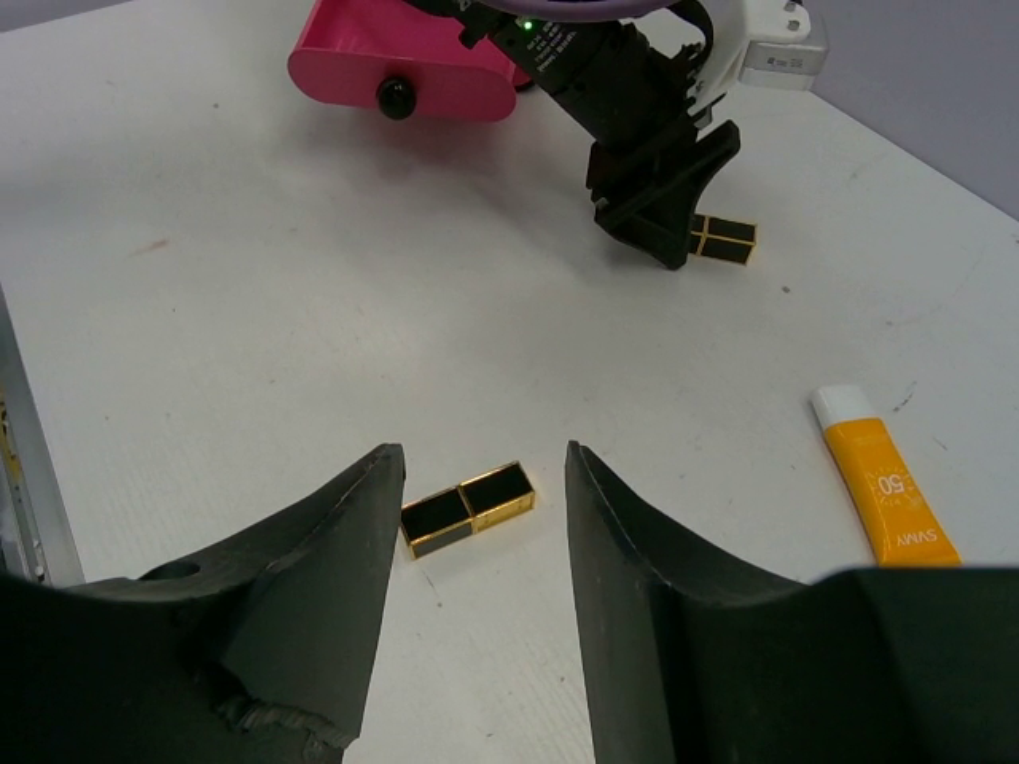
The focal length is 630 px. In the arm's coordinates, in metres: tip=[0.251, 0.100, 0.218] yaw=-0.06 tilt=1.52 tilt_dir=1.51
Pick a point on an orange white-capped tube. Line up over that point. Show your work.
Orange white-capped tube: pixel (903, 529)
Where the gripper would land: (483, 659)
Offset right in the picture ~ 0.228 m
Offset up in the picture ~ 0.064 m
Picture right, in the arm's axes = (cos(yaw), sin(yaw)) = (cos(-0.06), sin(-0.06)) = (0.998, -0.060)
Picture up, in the arm's axes = (-sin(yaw), cos(yaw)) = (0.060, 0.998)
Move = offset right * picture right + offset up * picture up = 0.228 * (0.998, -0.060) + 0.064 * (0.060, 0.998) = (0.231, 0.050) m
Target = tip + move = (0.251, 0.100) + (0.231, 0.050) = (0.482, 0.150) m
Length of the move = sqrt(0.231**2 + 0.050**2) = 0.236 m
Lined up already (within 0.02 m)? 0.236 >= 0.02, so no
